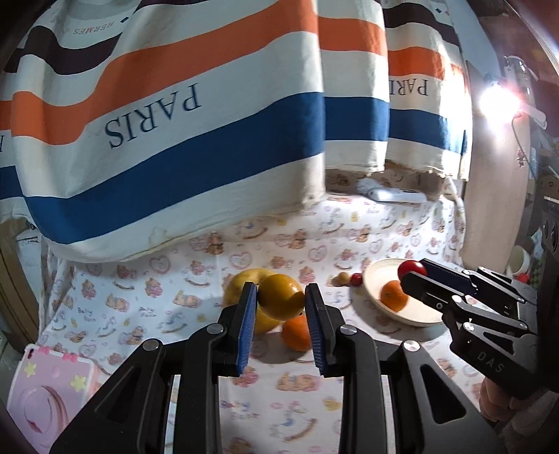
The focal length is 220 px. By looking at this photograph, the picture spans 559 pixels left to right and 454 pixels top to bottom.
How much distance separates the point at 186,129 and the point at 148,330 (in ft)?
0.893

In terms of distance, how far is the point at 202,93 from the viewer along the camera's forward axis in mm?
192

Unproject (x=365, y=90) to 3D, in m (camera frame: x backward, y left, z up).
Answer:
(-0.231, -0.121, 0.197)

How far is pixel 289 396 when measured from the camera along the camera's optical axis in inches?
7.07

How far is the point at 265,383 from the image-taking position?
0.637ft

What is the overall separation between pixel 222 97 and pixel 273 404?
1.085 feet

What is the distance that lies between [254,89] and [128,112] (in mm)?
147

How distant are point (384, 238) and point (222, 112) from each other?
1.219ft

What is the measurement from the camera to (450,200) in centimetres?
45.0

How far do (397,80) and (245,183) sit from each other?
15.24 inches

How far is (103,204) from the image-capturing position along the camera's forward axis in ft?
0.637

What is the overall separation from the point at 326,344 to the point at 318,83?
0.220 m

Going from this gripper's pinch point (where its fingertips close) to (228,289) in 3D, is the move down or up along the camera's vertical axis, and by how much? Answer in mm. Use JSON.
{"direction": "down", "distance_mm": 35}

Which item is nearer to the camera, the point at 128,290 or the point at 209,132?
the point at 209,132

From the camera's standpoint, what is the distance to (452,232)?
46.3 cm

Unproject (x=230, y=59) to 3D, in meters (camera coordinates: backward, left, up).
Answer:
(-0.178, 0.054, 0.195)

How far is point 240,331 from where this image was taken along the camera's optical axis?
7.8 cm

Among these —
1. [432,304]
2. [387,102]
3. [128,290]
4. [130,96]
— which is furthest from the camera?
[128,290]

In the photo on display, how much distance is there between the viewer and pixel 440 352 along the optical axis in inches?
7.94

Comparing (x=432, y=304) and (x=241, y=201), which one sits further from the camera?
(x=241, y=201)

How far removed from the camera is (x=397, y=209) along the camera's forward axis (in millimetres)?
381

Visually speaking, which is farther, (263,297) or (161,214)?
(161,214)

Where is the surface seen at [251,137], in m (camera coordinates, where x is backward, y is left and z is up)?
(-0.206, 0.028, 0.100)

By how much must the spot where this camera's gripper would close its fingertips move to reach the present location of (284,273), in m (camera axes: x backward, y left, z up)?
(-0.233, -0.011, -0.033)

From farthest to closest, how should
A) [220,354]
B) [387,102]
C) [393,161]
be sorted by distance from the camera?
[393,161]
[387,102]
[220,354]

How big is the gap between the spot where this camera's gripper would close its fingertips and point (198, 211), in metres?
0.146

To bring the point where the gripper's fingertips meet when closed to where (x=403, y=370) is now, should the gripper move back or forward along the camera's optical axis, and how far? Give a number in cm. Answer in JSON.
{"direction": "back", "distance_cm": 7.4}
